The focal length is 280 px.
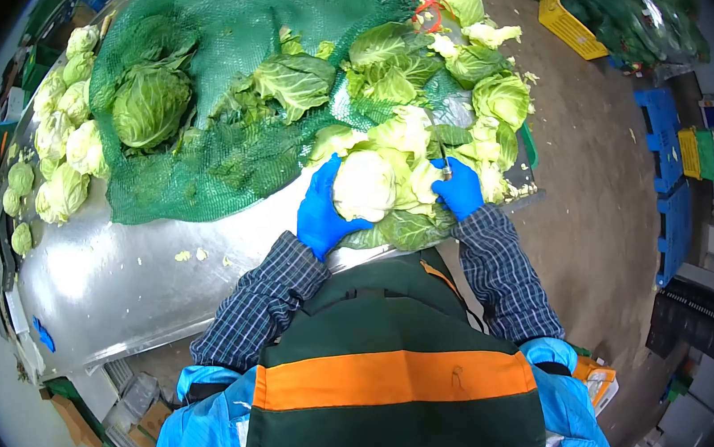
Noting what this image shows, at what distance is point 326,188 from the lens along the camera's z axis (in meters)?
0.403

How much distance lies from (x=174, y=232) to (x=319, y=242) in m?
0.357

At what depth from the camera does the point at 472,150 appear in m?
0.481

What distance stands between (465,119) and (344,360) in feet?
1.693

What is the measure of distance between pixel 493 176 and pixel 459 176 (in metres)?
0.090

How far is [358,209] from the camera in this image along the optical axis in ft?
1.425

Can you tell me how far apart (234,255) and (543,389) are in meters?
0.562

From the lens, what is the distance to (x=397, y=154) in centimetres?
47.1

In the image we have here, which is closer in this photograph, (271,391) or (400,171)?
(271,391)

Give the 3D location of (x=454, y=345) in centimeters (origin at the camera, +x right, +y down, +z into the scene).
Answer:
(8.3, 10.3, 20.7)

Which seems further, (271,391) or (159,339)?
(159,339)

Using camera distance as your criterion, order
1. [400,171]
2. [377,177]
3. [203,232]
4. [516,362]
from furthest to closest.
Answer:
[203,232], [400,171], [377,177], [516,362]

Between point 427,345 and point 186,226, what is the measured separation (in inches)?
20.89

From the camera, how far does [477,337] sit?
21.9cm

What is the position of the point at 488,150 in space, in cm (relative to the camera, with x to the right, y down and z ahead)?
(25.6, -14.9, 48.6)

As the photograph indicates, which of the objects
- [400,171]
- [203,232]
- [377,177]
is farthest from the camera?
[203,232]

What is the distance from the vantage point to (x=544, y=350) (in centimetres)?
24.1

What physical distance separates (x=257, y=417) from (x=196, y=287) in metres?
0.454

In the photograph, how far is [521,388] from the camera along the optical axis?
0.156m

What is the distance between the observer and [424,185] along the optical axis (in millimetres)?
464

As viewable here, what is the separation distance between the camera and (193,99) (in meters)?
0.461

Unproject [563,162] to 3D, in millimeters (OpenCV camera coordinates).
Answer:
(1280, -417, 1333)
